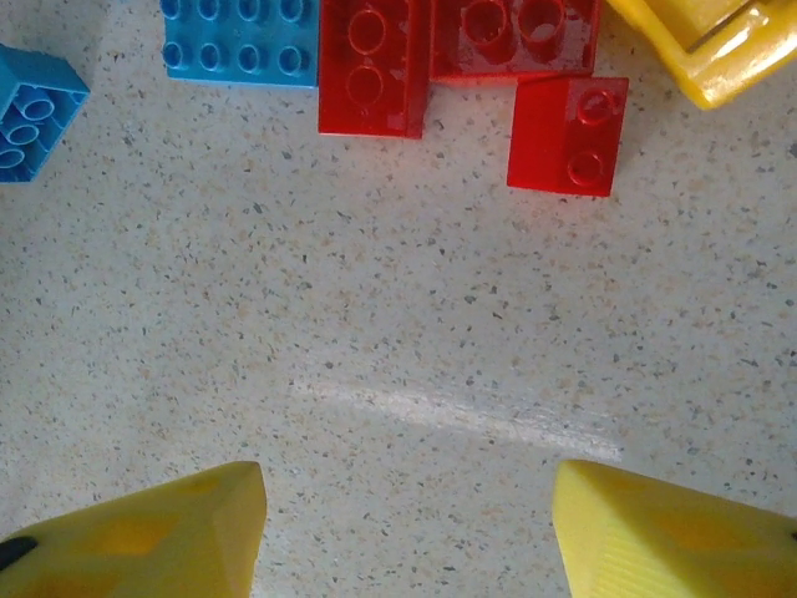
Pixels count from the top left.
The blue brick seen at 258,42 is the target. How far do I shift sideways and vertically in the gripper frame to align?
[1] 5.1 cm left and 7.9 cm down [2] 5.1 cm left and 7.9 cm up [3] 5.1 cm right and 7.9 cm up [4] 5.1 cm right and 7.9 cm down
[2]
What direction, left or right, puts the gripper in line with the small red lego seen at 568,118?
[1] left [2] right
[2]
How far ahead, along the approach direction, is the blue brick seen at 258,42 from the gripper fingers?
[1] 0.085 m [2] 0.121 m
[2]
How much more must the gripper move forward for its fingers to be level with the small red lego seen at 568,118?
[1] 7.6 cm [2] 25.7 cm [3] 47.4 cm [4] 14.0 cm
[1]
